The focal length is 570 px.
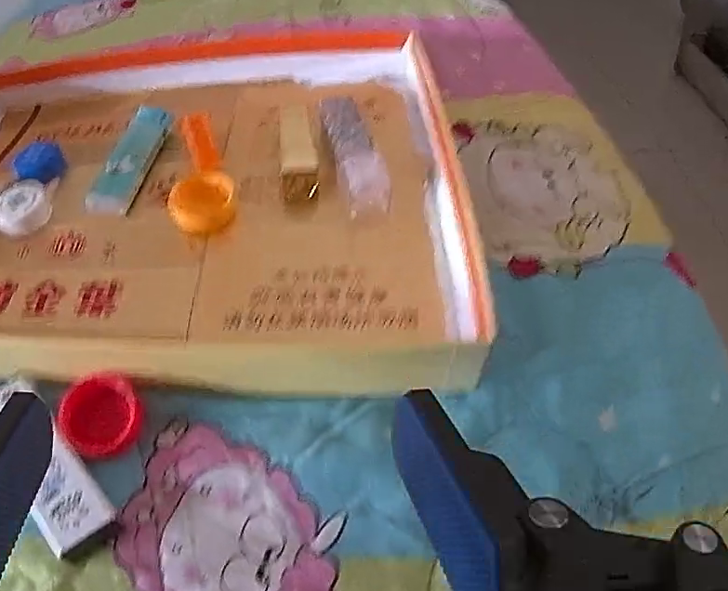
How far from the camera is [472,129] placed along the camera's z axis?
316 mm

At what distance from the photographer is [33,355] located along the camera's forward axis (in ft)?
0.606

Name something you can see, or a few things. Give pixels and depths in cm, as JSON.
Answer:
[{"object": "red cap", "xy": [98, 417], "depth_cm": 19.1}, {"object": "tray", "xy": [139, 348], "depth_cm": 18.2}]

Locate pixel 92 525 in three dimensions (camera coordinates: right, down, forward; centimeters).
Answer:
(-8.4, 7.8, 16.0)

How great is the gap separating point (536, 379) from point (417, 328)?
52mm

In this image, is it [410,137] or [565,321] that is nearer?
[565,321]

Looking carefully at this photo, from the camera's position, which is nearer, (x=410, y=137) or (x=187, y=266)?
(x=187, y=266)

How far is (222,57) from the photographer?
1.083ft

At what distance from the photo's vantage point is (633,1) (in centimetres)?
177.4

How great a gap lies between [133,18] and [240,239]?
1.065 ft

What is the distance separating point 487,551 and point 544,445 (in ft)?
0.424

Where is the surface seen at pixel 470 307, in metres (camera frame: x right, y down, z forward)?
(0.040, 0.005, 0.212)

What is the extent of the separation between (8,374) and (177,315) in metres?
0.076

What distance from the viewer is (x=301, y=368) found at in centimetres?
19.1

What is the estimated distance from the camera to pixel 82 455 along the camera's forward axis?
18.5 centimetres

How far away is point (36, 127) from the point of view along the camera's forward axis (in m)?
0.321

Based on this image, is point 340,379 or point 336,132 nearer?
point 340,379

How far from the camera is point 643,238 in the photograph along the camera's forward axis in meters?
0.262
